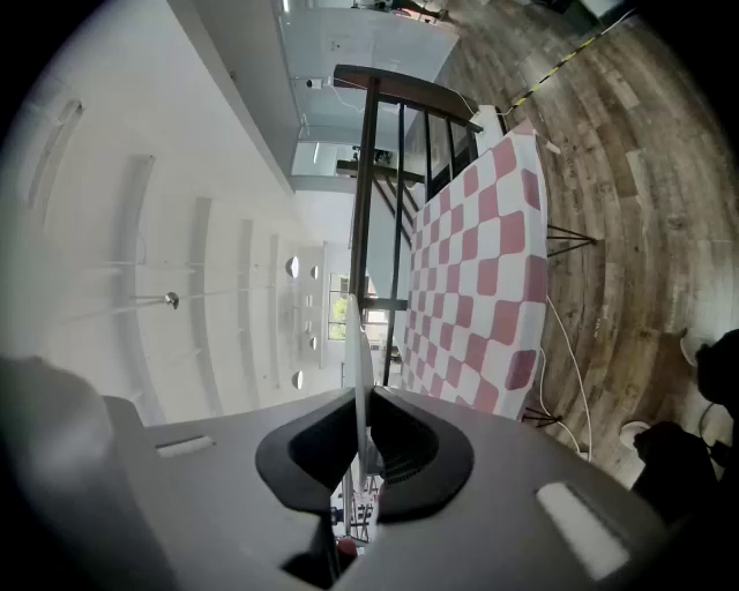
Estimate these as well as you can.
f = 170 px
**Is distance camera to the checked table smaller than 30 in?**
yep

